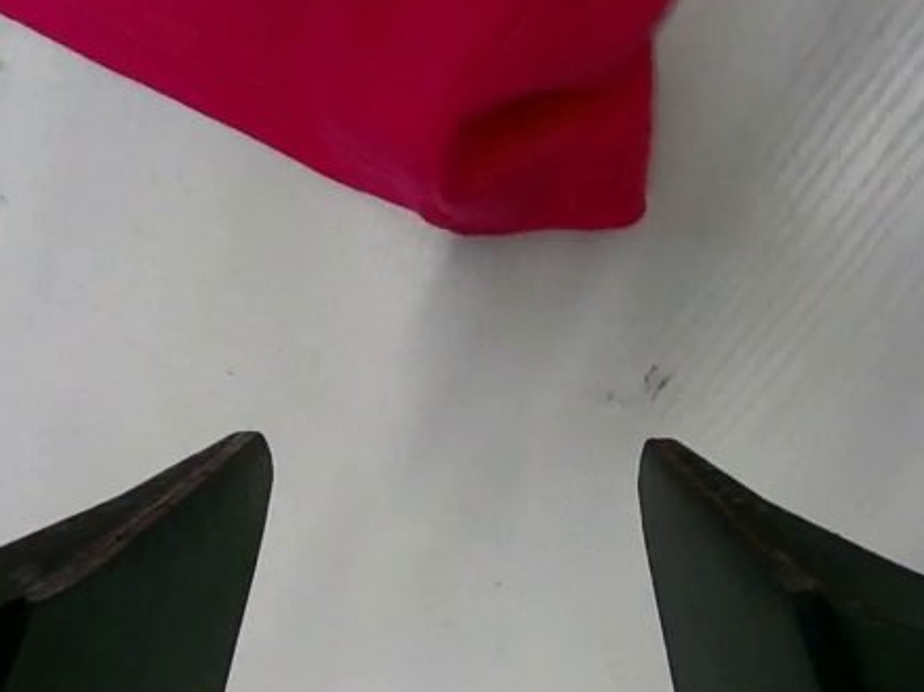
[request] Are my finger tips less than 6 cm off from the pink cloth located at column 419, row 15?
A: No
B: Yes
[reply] A: No
